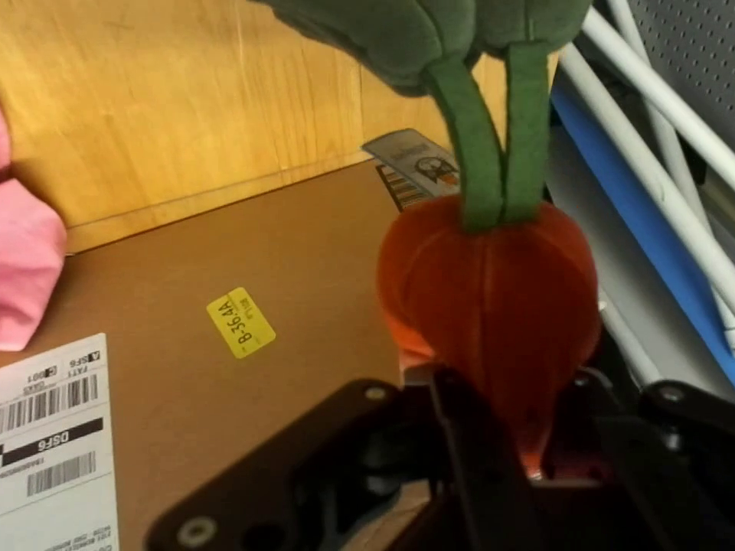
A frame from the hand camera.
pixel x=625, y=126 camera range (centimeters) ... 76.9
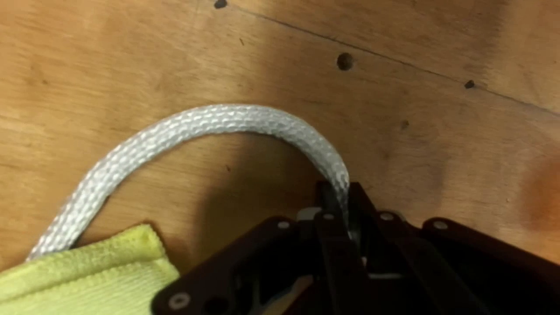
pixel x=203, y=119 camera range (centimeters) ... 15.4
